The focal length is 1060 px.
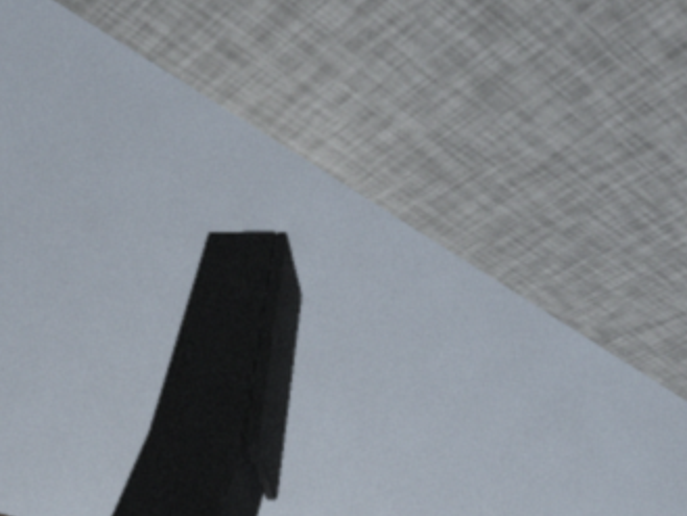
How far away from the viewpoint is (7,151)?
309mm

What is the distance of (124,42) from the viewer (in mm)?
271

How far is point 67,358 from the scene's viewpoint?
0.394m

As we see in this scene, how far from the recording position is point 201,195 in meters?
0.317

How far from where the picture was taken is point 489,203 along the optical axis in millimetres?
307

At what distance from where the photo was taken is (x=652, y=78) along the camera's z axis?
26.2 cm

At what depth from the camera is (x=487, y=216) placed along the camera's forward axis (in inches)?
12.26
